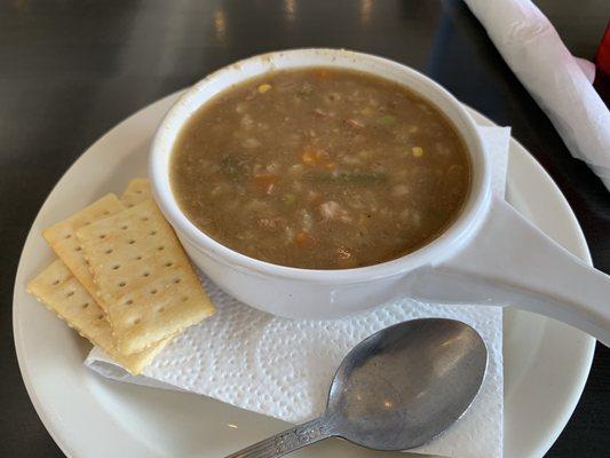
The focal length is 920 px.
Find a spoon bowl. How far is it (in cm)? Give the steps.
Pixel: (406, 384)
Edges: (334, 425), (482, 340)
Apparent size = sqrt((482 - 334)^2 + (425 - 340)^2) = 171 px
Physical size ≈ 5.8 cm
Distance = focal length * physical size / apparent size = 920 * 5.8 / 171 = 31.2 cm
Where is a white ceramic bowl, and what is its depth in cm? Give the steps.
Pixel: (306, 281)
Edges: (164, 212), (489, 182)
Apparent size = sqrt((489 - 164)^2 + (212 - 182)^2) = 326 px
Physical size ≈ 11.0 cm
Distance = focal length * physical size / apparent size = 920 * 11.0 / 326 = 31.0 cm
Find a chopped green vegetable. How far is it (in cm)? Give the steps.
Pixel: (347, 178)
Edges: (305, 176), (387, 178)
Apparent size = sqrt((387 - 305)^2 + (178 - 176)^2) = 82 px
Physical size ≈ 2.9 cm
Distance = focal length * physical size / apparent size = 920 * 2.9 / 82 = 32.5 cm
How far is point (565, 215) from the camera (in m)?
0.361
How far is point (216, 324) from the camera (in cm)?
33.3
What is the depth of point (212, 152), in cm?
34.1
